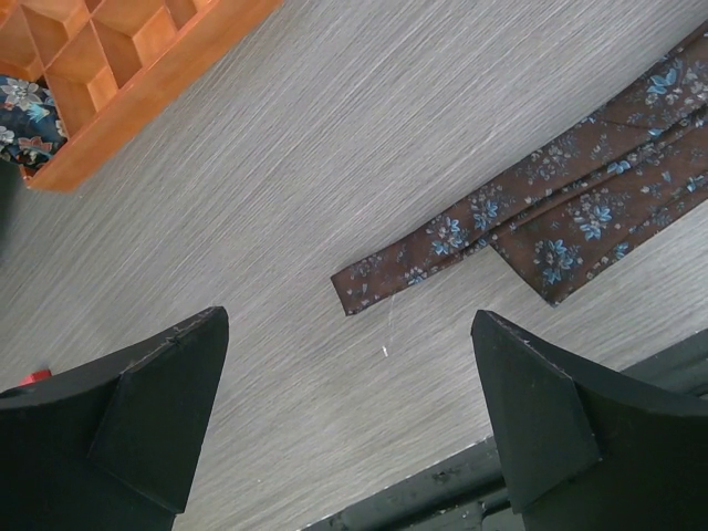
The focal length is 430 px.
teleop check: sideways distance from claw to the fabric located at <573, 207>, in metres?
0.143 metres to the right.
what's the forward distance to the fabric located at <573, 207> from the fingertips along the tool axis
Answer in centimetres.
12.6 centimetres.
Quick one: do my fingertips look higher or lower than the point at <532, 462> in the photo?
Higher.
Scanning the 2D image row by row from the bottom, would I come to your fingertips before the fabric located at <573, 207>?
Yes.
